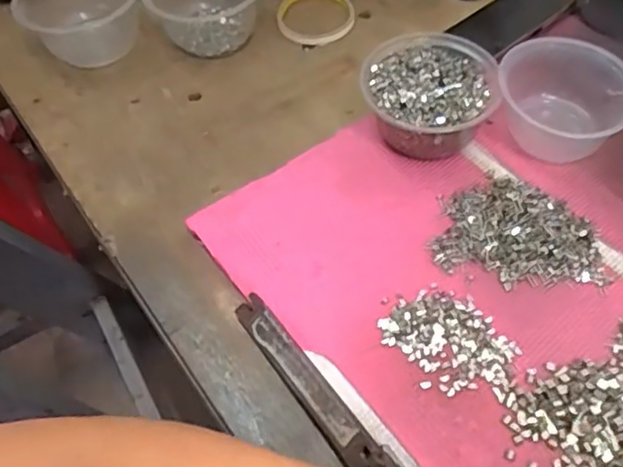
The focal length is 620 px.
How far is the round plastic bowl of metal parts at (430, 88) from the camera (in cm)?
54.6
